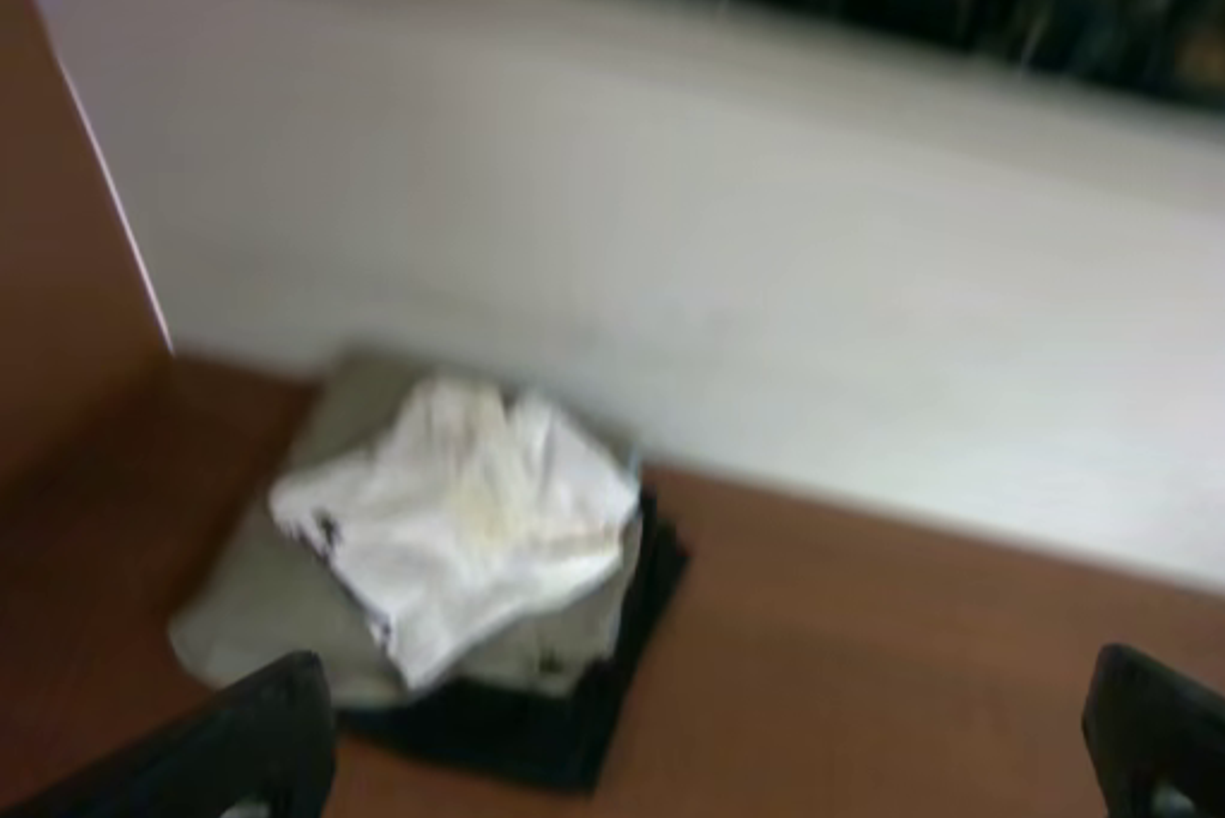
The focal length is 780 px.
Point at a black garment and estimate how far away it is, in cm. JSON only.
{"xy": [526, 737], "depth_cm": 51.0}
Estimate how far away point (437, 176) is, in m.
0.586
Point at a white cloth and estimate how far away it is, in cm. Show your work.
Position in the image: (461, 519)
Endpoints: (353, 591), (582, 433)
Size in the image = √((582 - 353)² + (591 - 433)²) = 278 px
True size ≈ 20.3 cm
Distance = focal length × true size / size in the image = 780 × 20.3 / 278 = 57.0 cm
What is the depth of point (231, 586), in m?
0.510
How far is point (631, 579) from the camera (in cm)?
59.5
